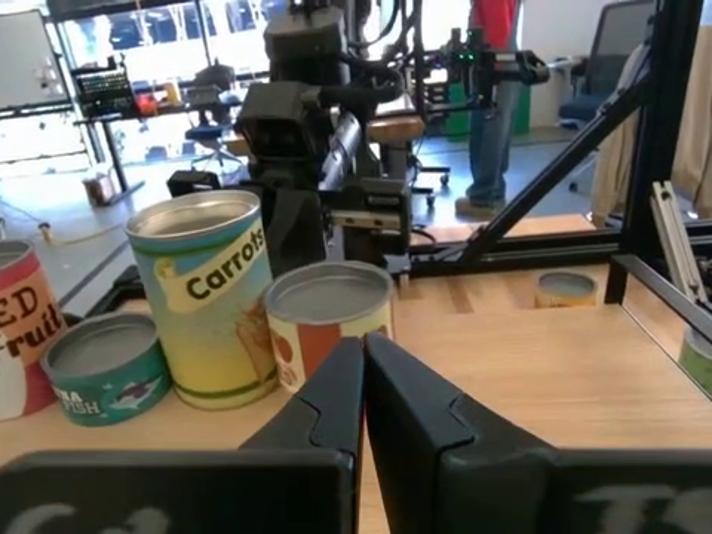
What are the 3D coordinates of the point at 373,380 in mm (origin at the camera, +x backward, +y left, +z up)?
(-87, -3, -21)

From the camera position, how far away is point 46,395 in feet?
0.824

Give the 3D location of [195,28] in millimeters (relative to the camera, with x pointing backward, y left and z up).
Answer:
(-3837, 1324, 1952)

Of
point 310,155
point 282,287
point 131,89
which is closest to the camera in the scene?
point 282,287

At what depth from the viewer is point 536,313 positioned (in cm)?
30.6

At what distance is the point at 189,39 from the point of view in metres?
3.857

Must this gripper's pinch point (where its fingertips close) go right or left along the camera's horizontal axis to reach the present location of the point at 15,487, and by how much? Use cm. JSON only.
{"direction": "left", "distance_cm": 2.6}

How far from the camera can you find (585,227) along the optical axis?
29.21 inches

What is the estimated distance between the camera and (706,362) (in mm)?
348

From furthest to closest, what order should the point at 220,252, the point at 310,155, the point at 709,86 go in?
1. the point at 709,86
2. the point at 310,155
3. the point at 220,252

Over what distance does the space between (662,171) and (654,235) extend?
0.078 m

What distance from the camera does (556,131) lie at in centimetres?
400.0

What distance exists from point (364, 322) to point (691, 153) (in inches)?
91.68

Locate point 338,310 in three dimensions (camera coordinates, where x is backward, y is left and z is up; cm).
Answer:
(-22.0, 0.8, -2.0)

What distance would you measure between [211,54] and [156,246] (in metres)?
4.192

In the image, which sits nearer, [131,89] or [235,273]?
[235,273]

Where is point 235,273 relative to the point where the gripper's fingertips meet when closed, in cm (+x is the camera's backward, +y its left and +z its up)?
(-10.3, 5.5, 1.7)

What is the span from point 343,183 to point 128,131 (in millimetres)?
4400

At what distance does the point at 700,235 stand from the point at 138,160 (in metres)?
4.369

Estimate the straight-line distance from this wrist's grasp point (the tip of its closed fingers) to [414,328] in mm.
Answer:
205

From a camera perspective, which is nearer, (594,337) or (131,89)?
(594,337)

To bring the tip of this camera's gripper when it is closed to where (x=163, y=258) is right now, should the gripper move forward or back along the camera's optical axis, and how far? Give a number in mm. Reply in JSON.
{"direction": "forward", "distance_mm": 90}

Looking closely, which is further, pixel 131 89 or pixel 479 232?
pixel 131 89

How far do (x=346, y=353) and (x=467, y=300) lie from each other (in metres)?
0.522

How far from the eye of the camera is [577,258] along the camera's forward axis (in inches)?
25.72

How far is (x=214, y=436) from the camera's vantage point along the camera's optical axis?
0.228 m

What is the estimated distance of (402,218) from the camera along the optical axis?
0.338 m
